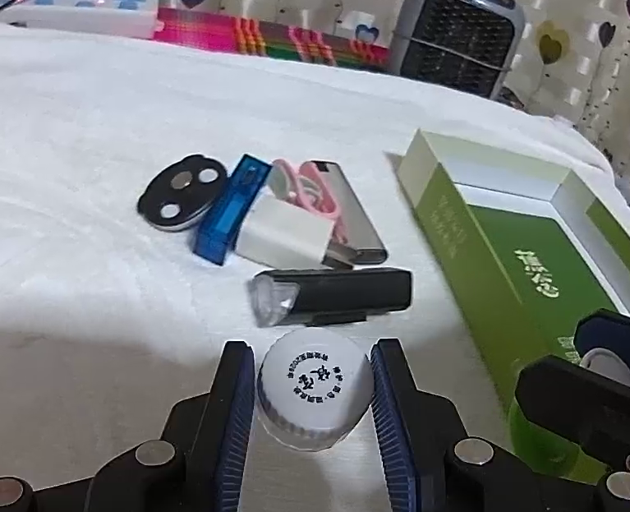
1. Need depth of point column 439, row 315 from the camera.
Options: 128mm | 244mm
244mm
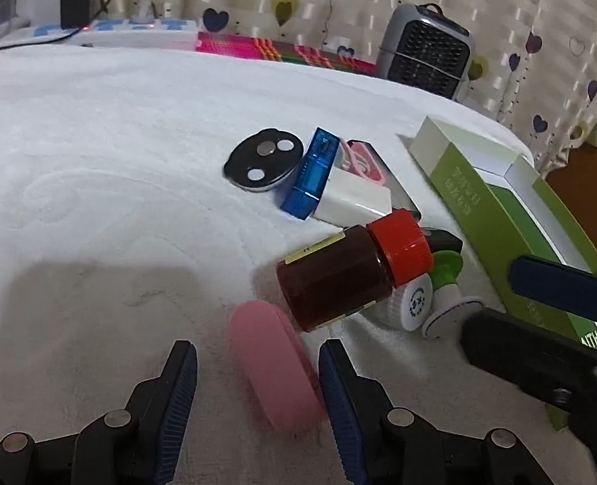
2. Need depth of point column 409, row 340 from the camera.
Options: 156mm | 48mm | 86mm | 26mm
156mm
